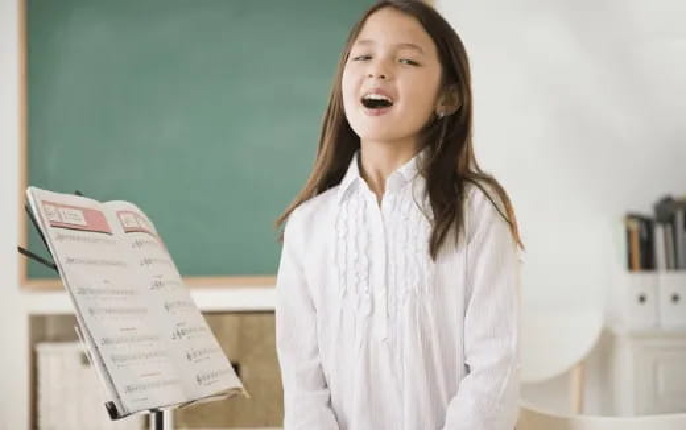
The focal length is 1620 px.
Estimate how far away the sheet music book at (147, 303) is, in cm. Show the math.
Opposite edges: (74, 194), (159, 410)
True size ≈ 31.0 cm
Size in the image = sqrt((159 - 74)^2 + (410 - 194)^2) = 232 px
Depth = focal length * true size / size in the image = 1620 * 31.0 / 232 = 216.5 cm
